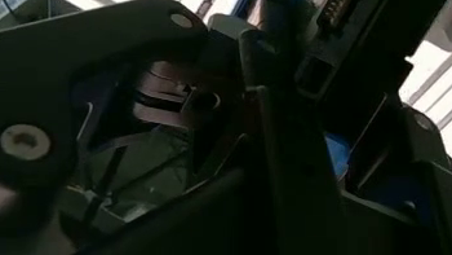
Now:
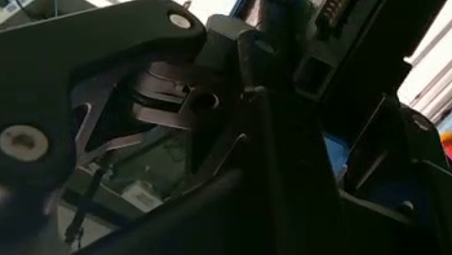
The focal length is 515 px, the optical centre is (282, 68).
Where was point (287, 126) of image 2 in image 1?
on the gripper
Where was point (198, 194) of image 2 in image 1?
on the gripper
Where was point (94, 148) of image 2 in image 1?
on the gripper
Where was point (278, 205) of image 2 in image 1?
on the gripper
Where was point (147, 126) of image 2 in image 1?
on the gripper
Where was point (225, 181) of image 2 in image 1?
on the gripper
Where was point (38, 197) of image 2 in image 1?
on the gripper
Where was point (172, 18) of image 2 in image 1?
on the gripper
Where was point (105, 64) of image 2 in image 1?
on the gripper
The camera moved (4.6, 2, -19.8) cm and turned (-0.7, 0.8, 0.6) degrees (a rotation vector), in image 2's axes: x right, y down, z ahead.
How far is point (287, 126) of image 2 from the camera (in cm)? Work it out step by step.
Match in image 1: it moves with the camera, so can't triangulate
Depth by eye ≈ 9.0 cm
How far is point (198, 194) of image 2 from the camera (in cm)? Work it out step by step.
Match in image 1: it moves with the camera, so can't triangulate
Depth by eye ≈ 7.7 cm
